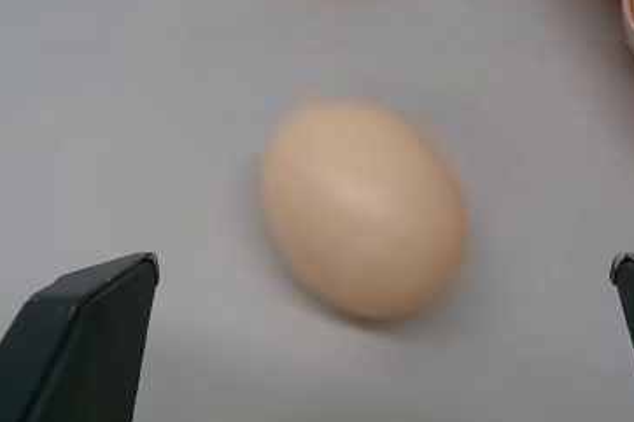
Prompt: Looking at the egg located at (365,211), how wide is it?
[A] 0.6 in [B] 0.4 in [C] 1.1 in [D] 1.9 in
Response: D

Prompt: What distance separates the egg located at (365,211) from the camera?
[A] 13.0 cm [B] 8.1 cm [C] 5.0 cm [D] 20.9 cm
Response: A

